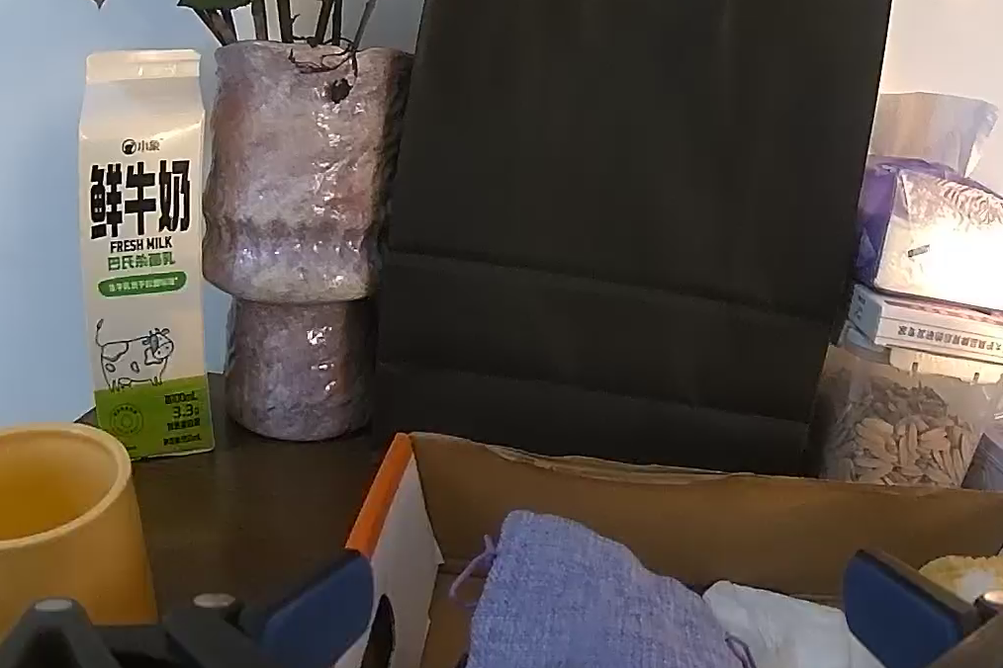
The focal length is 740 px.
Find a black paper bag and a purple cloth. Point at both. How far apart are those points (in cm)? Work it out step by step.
Black paper bag: at (634, 140), depth ≈ 38.0 cm
Purple cloth: at (595, 657), depth ≈ 20.7 cm
Gap across the image ≈ 20.9 cm
Depth gap = 38.0 - 20.7 = 17.3 cm
Total distance = √(gap across the image² + depth gap²) = √(20.9² + 17.3²) = 27.1 cm
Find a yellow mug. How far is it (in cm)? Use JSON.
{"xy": [24, 515], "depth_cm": 23.6}
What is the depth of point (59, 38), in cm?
43.6
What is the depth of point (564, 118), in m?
0.377
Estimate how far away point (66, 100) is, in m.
0.454
